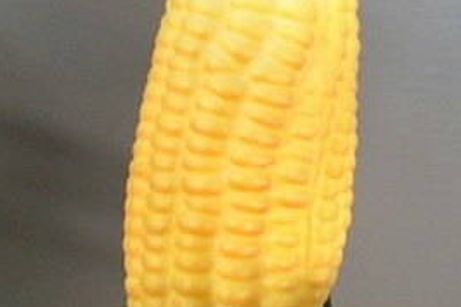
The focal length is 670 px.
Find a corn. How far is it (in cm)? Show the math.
Pixel: (240, 189)
Edges: (137, 129), (355, 148)
Size in pixels = √((355 − 137)² + (148 − 129)²) = 219 px
True size ≈ 3.8 cm
Distance from the camera = focal length × true size / size in pixels = 670 × 3.8 / 219 = 11.6 cm
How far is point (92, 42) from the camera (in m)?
0.372
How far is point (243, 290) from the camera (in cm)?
11.1
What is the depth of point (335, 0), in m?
0.110
